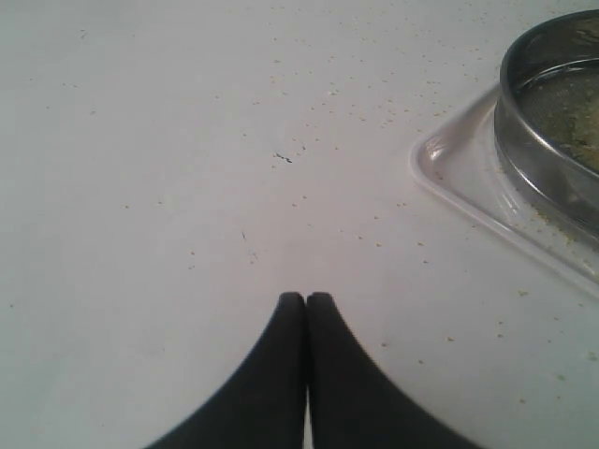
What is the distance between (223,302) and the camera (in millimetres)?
243

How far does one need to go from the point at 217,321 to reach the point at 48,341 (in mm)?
83

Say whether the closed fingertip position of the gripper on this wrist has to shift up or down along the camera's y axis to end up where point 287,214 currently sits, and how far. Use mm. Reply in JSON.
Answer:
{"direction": "up", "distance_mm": 25}

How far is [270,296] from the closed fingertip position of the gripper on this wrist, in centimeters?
12.8

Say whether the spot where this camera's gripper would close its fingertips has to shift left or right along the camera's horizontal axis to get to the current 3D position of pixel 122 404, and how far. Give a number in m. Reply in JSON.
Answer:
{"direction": "left", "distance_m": 0.081}

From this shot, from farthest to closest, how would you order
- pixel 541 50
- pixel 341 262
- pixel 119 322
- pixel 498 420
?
pixel 541 50
pixel 341 262
pixel 119 322
pixel 498 420

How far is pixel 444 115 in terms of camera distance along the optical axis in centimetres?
34.2

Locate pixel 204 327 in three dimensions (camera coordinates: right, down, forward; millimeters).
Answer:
(-47, 63, 234)

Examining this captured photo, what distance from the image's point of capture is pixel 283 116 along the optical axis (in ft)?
1.142

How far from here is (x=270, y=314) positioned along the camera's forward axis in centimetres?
23.8

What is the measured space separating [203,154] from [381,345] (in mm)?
177

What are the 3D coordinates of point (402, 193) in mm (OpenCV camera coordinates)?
(67, -7, 292)

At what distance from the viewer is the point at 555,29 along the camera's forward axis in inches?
12.72

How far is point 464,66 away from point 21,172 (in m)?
0.343

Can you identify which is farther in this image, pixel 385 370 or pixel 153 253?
pixel 153 253

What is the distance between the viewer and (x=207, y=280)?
0.253m

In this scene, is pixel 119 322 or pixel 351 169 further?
pixel 351 169

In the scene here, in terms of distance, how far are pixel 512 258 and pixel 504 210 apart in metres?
0.034

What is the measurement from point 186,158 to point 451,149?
7.16 inches

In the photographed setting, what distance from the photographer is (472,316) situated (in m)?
0.235

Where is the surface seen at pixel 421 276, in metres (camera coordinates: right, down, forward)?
(0.067, 0.040, 0.252)

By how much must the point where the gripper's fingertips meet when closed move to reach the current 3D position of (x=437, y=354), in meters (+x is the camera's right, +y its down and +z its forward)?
(0.065, 0.040, 0.103)

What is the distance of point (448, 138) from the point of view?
31.9cm

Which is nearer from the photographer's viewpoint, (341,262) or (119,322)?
(119,322)

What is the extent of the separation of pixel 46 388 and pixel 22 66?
1.002 feet

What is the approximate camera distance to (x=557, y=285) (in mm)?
247

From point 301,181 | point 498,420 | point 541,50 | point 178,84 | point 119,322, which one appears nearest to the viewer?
point 498,420
